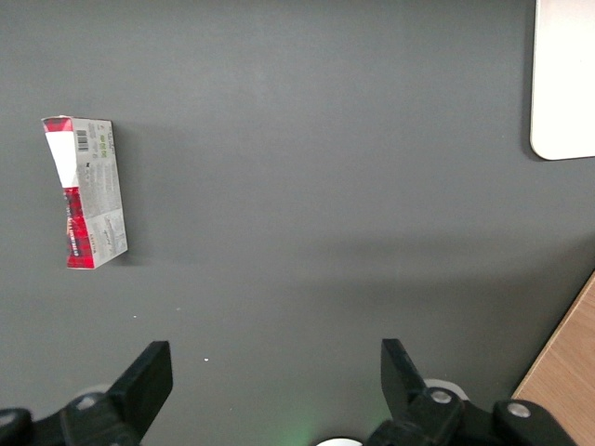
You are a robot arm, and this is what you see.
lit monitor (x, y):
not in this picture
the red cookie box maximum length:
21.1 cm
